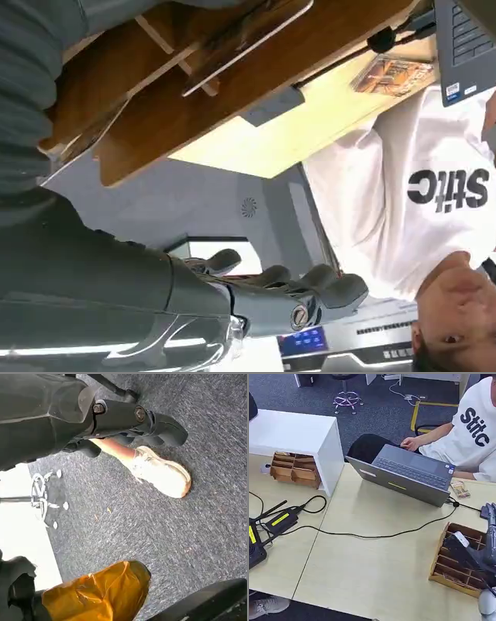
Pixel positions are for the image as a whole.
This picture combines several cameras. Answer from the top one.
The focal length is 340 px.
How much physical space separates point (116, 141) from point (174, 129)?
0.05 metres

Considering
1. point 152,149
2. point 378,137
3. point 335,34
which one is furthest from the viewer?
point 378,137

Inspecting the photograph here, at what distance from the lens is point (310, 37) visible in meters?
0.14

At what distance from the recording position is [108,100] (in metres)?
0.17

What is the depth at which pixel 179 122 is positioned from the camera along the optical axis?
18.0 cm

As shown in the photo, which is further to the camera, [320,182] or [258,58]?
[320,182]

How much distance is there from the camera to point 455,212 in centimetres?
55.2

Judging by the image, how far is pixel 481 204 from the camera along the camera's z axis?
22.48 inches

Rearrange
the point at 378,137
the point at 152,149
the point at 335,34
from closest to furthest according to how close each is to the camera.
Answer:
1. the point at 335,34
2. the point at 152,149
3. the point at 378,137

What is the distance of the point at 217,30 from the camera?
0.13m

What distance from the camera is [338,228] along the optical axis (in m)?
0.56

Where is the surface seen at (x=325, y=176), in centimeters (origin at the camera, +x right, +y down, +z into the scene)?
(13.0, -1.6, 54.9)

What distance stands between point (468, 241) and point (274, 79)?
0.57m

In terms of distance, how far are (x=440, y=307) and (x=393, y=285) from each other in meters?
0.09

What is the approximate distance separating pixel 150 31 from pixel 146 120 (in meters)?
0.06

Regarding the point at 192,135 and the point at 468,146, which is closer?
the point at 192,135

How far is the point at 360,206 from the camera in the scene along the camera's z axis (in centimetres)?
53.9

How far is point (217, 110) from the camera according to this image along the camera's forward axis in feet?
0.54

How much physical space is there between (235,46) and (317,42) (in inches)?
1.63

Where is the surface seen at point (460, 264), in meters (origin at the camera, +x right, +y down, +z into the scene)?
(0.354, 0.132, 0.527)

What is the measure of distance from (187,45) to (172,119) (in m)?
0.05

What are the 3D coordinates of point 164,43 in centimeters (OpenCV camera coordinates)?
(-3.5, -6.0, 14.4)

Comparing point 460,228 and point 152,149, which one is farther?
point 460,228
